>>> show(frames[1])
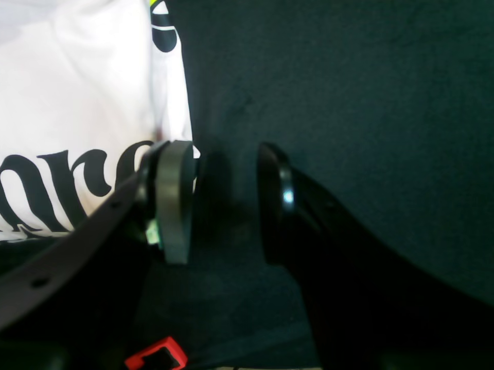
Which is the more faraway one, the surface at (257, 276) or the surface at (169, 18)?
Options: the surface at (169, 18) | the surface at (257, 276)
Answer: the surface at (257, 276)
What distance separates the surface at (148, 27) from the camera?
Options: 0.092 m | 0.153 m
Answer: 0.153 m
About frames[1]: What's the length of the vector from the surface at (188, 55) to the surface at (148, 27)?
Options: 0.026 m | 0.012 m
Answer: 0.026 m
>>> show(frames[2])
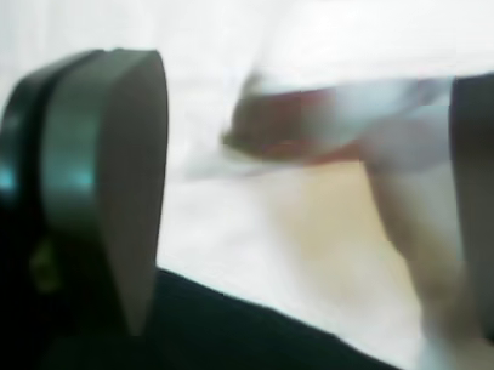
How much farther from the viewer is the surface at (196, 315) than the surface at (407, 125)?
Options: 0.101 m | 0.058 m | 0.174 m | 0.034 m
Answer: 0.101 m
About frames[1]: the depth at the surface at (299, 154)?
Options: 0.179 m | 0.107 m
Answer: 0.179 m
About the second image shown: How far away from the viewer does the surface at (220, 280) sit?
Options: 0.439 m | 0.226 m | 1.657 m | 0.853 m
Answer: 0.226 m
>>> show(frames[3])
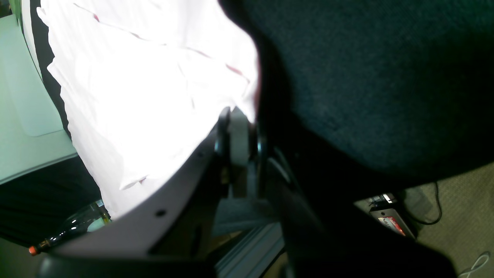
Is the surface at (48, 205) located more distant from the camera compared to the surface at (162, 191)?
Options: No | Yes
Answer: Yes
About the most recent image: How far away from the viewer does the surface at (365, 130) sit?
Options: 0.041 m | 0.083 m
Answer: 0.083 m
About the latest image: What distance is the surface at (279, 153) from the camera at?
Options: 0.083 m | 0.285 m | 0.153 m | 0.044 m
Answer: 0.083 m
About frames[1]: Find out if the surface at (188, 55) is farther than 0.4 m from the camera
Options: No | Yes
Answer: No
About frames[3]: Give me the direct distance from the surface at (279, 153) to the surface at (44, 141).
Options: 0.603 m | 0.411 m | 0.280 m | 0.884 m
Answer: 0.884 m
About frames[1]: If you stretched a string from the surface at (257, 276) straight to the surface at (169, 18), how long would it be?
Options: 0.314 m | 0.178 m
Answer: 0.178 m
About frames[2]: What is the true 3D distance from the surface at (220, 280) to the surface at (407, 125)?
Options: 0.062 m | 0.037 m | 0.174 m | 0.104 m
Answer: 0.104 m
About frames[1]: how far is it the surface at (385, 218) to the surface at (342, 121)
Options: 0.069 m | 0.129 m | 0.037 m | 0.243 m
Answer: 0.069 m
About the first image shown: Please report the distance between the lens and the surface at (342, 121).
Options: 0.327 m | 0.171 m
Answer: 0.171 m
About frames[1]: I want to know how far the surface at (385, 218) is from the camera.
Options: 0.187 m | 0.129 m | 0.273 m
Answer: 0.187 m
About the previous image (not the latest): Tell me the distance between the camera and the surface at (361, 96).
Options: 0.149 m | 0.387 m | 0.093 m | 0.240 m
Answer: 0.149 m
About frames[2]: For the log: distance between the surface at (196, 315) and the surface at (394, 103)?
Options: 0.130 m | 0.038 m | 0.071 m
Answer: 0.130 m
